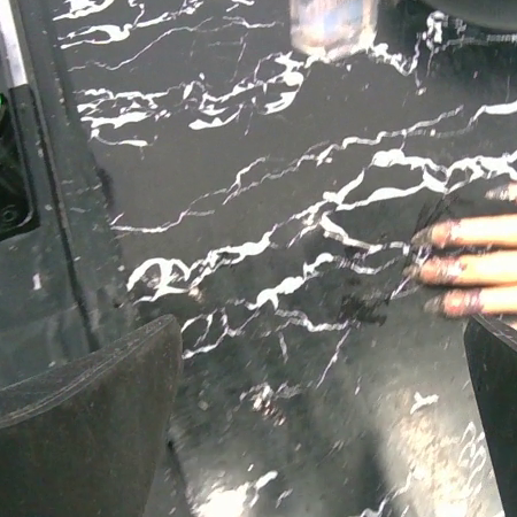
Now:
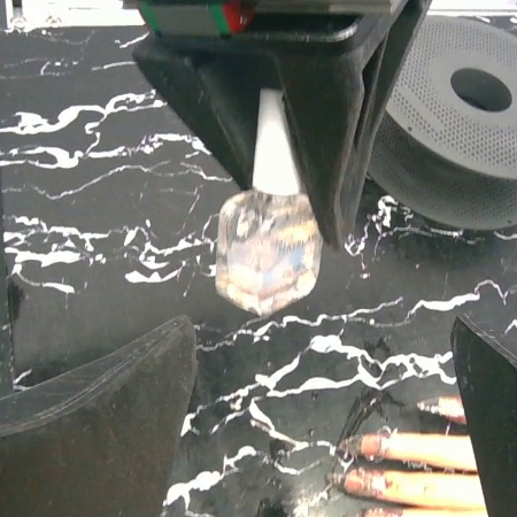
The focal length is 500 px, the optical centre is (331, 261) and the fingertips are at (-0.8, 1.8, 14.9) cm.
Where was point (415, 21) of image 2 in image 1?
out of view
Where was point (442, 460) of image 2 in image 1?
[515, 238]
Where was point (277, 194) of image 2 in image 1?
out of view
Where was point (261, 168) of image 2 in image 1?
out of view
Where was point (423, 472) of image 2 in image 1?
[496, 252]
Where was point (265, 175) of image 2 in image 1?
out of view
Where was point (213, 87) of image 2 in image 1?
out of view
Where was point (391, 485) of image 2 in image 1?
[465, 268]
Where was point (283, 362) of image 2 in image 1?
[348, 179]
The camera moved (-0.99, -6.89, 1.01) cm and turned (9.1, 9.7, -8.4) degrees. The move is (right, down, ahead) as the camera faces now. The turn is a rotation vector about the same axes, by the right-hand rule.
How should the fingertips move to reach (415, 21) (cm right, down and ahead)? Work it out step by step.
Match in image 1: out of view, so can't triangulate
Depth by eye ≈ 15.9 cm
Right of the camera = (x − centre x) × depth / focal length = (415 − 331) × 15.9 / 500 = 2.7 cm
Down from the camera = (y − centre y) × depth / focal length = (21 − 261) × 15.9 / 500 = -7.6 cm
From the fingertips = (right, down, depth) − fingertips = (2.7, -7.6, 15.9) − (-0.8, 1.8, 14.9) = (3.5, -9.4, 1.0) cm
Between the fingers? no
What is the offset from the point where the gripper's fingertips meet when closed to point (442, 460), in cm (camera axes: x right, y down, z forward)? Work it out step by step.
Match in image 1: (515, 238)
Lens distortion: small
With the camera's turn undone = (515, 238) rotated by (-9.1, -9.7, 8.4) degrees = (421, 337)
Shift in y = 337 − 460 = -123 px
Pixels from centre = 337 − 261 = 76 px
Depth = (focal length × move down − pixels from centre × move ahead) / shift = (500 × (-6.89) − 76 × 1.01) / (-123) = (-3445 − 76.76) / (-123) = -3521.76 / (-123) = 28.6 cm
Right of the camera = (x − centre x) × depth / focal length = (442 − 331) × 28.6 / 500 = 6.3 cm
Down from the camera = (y − centre y) × depth / focal length = (460 − 261) × 28.6 / 500 = 11.4 cm
From the fingertips = (right, down, depth) − fingertips = (6.3, 11.4, 28.6) − (-0.8, 1.8, 14.9) = (7.1, 9.6, 13.7) cm
Between the fingers? no
